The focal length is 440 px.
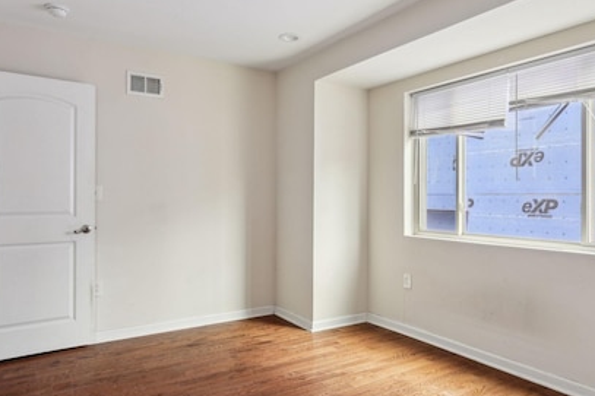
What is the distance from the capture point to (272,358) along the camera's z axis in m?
3.24

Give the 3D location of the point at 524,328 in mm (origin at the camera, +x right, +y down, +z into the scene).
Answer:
(1505, 864, 2833)

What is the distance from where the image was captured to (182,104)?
398 centimetres

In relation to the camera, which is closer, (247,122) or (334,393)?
(334,393)

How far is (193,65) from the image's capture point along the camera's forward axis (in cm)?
403

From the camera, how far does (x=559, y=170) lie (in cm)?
281

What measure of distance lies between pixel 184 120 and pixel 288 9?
1500 millimetres

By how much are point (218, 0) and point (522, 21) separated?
1881 millimetres

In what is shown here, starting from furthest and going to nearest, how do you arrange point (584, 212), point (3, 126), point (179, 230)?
point (179, 230)
point (3, 126)
point (584, 212)

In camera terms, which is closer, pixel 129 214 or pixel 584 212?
pixel 584 212

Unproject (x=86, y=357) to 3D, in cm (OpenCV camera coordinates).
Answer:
(-157, 119, 329)

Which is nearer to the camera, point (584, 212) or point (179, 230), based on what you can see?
point (584, 212)

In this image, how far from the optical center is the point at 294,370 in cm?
302

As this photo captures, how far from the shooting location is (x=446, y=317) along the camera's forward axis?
340 cm

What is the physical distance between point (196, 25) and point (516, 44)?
228 centimetres

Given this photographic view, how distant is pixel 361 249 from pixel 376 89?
5.00 ft

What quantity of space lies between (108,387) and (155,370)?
1.11ft

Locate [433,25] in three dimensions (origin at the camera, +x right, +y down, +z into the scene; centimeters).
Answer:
(86, -108, 272)

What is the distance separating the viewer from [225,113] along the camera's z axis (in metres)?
4.19

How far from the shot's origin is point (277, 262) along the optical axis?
4.46 meters

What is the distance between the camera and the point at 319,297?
394cm

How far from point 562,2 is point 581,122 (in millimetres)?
780

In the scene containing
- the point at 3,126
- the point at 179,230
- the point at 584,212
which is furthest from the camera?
the point at 179,230
